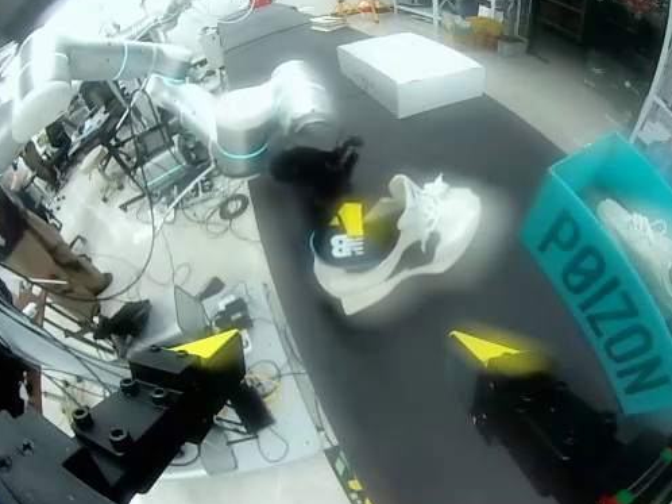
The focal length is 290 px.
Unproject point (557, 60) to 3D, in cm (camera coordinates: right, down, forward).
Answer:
(283.2, -240.3, 216.1)

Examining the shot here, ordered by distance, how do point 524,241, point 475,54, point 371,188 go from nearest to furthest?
point 524,241
point 371,188
point 475,54

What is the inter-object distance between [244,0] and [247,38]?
247.9cm

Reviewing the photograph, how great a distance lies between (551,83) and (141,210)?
3994mm

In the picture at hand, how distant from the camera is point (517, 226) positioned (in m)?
0.429

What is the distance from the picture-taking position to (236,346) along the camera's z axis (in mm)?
101

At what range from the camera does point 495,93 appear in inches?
72.91

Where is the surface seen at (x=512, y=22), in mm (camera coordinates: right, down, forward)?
(2097, -2719, 2068)

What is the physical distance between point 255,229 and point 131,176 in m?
1.134

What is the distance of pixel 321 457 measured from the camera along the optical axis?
85.5cm

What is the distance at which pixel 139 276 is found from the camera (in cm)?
153.8

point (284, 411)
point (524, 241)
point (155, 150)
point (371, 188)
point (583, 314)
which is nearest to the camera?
point (583, 314)

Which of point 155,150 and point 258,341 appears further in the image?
point 155,150

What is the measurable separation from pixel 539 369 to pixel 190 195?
211.1 centimetres

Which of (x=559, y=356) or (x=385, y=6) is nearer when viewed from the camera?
(x=559, y=356)

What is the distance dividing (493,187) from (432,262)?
0.767 ft

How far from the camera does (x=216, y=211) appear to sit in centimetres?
168.3

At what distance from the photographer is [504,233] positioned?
42.8 cm

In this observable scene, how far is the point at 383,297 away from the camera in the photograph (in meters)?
0.417

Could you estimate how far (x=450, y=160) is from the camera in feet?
1.758

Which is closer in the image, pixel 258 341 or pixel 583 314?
pixel 583 314

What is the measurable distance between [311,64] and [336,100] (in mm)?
367

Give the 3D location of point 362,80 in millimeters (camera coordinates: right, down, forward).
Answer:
(72, -493, 714)
